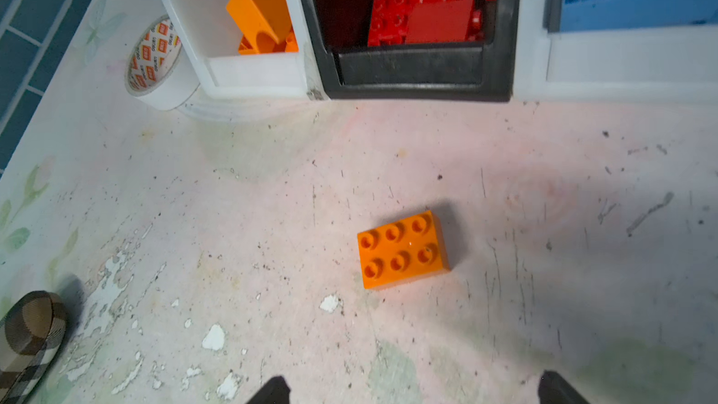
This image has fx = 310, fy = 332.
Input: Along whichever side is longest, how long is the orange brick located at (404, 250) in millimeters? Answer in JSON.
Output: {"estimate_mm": 50}
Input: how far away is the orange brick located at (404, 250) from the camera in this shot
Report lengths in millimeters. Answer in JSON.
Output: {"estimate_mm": 173}
